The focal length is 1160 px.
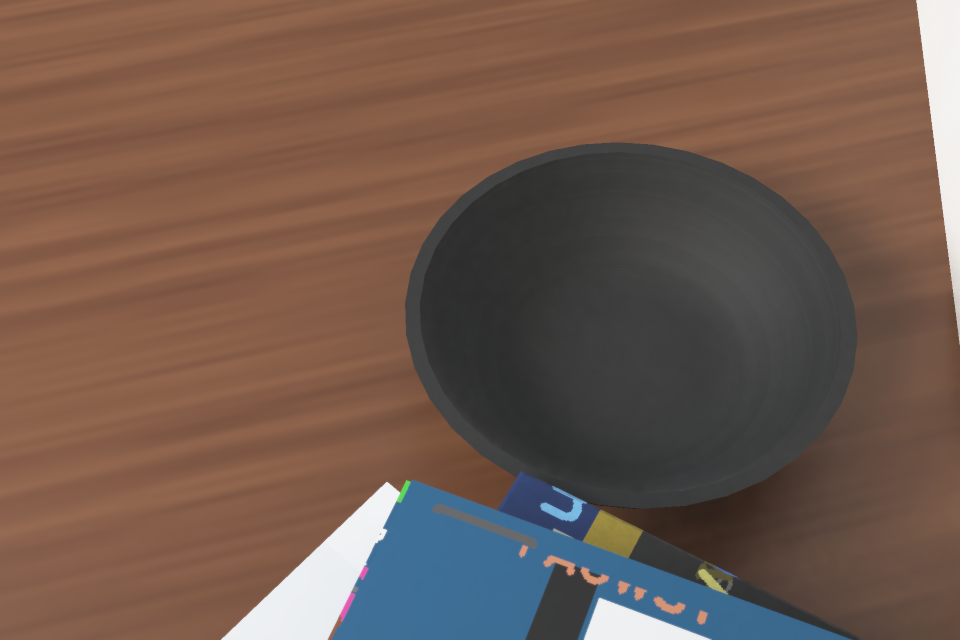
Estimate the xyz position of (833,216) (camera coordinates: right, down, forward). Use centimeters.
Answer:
(8.5, -2.5, 27.7)

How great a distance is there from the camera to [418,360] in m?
0.23

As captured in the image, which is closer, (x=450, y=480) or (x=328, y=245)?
(x=450, y=480)

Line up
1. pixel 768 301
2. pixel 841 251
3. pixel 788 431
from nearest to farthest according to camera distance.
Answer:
pixel 788 431 < pixel 768 301 < pixel 841 251

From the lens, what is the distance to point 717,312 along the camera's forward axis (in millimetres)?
255

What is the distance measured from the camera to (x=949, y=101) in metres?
0.28

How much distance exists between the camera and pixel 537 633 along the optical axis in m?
0.16

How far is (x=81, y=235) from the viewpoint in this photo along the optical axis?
27.8 centimetres

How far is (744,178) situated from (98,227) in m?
0.15

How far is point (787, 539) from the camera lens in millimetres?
229

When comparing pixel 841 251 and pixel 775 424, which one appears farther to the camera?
pixel 841 251

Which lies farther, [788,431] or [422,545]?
[788,431]

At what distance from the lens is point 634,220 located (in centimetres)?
26.2

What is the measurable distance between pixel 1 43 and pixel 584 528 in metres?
0.22

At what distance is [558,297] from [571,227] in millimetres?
16

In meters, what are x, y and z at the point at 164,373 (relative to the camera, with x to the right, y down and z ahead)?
(-0.069, 0.012, 0.255)

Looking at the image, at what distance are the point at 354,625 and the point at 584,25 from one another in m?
0.21

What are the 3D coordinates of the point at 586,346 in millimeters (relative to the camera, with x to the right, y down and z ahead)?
(23, 6, 252)

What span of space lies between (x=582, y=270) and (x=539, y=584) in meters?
0.11

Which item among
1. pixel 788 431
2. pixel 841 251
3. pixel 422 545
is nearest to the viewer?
pixel 422 545

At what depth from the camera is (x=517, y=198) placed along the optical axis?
25.6 centimetres

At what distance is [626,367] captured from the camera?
0.815ft

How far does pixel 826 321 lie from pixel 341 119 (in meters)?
0.14
